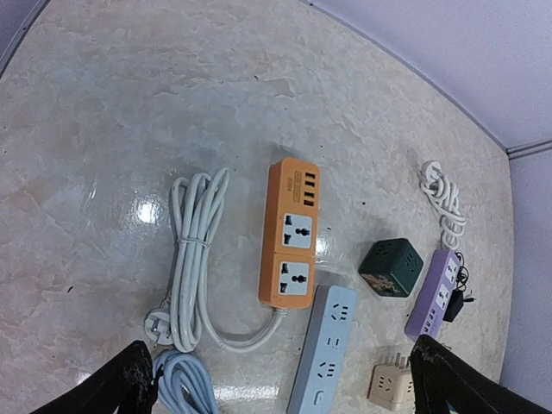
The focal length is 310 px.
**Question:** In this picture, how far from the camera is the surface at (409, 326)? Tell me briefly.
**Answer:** Roughly 411 mm.

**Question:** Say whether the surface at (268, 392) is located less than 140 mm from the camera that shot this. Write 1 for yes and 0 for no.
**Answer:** 0

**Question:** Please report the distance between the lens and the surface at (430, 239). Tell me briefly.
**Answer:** About 473 mm.

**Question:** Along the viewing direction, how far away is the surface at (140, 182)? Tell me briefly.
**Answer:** Maybe 279 mm.

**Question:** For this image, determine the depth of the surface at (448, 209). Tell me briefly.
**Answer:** 467 mm from the camera.

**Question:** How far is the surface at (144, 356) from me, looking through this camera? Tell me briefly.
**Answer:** Close to 90 mm.

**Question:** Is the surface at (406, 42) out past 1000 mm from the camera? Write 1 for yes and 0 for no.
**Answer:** 0

